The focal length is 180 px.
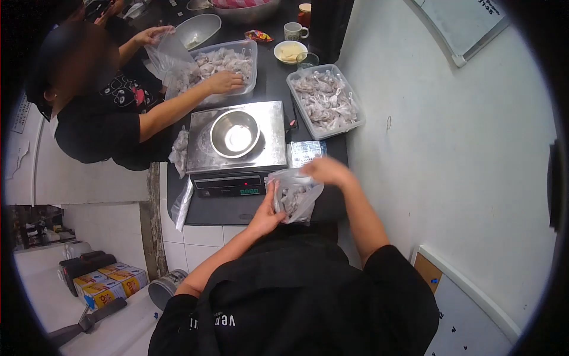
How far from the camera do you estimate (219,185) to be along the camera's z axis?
23.59 inches

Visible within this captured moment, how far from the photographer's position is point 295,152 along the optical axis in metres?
0.65

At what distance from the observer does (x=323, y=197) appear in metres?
0.84

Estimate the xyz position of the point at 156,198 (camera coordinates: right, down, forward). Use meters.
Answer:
(-1.191, 0.111, 1.393)

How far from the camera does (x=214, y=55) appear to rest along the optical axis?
22.86 inches

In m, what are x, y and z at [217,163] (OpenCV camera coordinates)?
(-0.209, -0.072, 0.551)

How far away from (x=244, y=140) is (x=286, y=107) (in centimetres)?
24.6

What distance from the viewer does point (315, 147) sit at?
64.0 centimetres

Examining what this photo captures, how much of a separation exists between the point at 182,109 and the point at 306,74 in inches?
17.09

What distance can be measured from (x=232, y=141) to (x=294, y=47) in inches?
21.11

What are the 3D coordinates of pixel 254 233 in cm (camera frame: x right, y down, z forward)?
(-6.9, 10.9, 41.0)

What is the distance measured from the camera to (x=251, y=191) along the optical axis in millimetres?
621

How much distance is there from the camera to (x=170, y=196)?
673 millimetres

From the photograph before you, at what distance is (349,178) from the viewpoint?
0.38 meters

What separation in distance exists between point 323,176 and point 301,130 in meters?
0.33

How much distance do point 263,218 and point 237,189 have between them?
0.780 feet

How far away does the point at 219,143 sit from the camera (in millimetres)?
520
